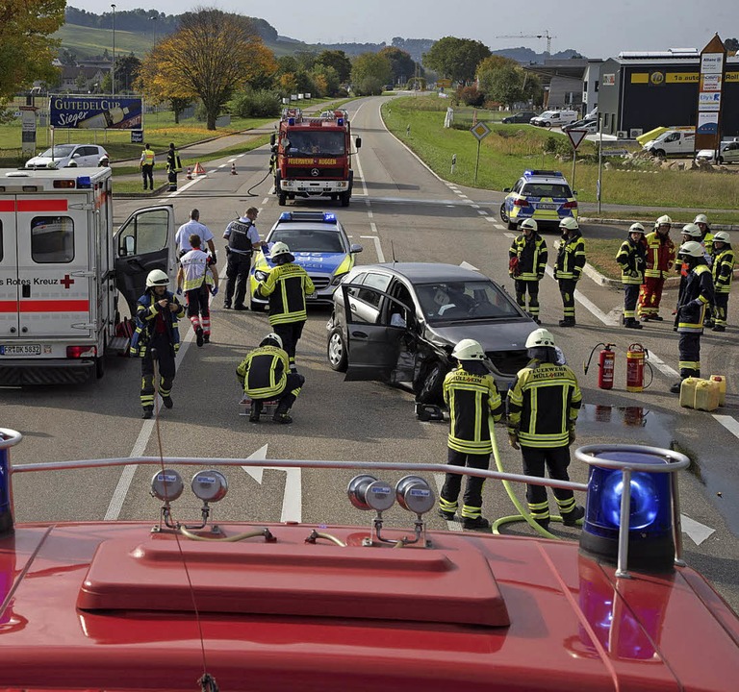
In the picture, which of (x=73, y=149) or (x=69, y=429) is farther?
(x=73, y=149)

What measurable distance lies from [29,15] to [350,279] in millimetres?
34853

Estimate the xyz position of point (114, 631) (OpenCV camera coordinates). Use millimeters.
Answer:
(-683, 765, 2973)

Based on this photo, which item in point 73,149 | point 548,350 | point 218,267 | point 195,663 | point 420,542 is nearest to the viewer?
point 195,663

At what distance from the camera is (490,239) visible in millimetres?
29578

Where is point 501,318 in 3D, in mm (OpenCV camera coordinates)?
(1656, -343, 13922)

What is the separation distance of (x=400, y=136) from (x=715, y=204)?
39.3 metres

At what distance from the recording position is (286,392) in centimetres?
1262

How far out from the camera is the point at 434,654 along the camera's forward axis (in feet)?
9.55

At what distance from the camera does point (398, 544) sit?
151 inches

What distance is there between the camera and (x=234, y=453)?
11.4 meters

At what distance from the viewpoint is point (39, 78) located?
47.9 m

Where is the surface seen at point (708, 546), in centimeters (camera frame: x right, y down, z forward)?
(278, 164, 911)

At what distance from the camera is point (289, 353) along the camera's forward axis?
14.4m

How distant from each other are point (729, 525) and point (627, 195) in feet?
108

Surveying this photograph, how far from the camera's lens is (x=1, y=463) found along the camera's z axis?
3.86 meters

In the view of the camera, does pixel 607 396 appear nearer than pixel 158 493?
No

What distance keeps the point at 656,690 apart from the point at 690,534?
6834mm

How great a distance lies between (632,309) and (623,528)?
1570cm

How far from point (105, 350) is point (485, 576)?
1257cm

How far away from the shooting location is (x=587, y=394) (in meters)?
14.5

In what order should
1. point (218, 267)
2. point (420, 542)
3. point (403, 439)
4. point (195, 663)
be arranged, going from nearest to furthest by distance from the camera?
point (195, 663)
point (420, 542)
point (403, 439)
point (218, 267)

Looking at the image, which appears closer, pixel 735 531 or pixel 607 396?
pixel 735 531
